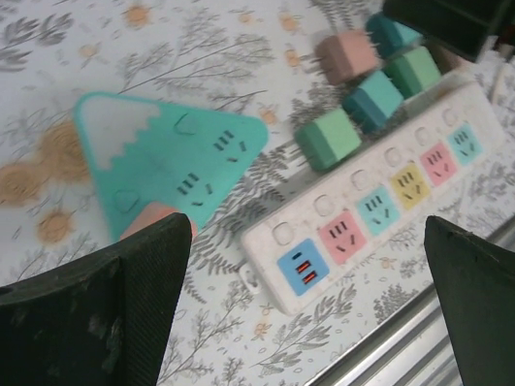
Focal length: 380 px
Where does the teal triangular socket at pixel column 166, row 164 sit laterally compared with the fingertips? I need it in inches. Left 3.8 in
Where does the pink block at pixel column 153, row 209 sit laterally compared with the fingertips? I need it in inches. Left 4.0 in
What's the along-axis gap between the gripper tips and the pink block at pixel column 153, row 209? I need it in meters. Approx. 0.062 m
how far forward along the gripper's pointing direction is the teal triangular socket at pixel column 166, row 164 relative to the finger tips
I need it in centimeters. Approx. 9.1 cm
